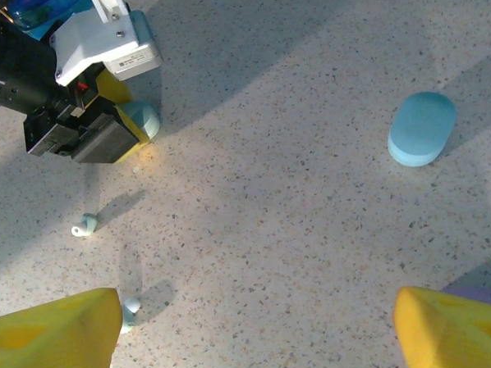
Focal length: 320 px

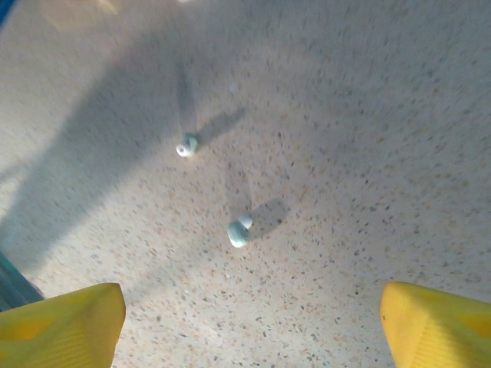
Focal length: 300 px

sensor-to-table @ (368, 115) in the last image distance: 237 millimeters
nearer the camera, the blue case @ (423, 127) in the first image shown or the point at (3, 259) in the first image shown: the blue case @ (423, 127) in the first image shown
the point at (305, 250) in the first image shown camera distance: 246 millimeters
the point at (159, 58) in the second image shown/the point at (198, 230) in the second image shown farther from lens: the point at (159, 58) in the second image shown
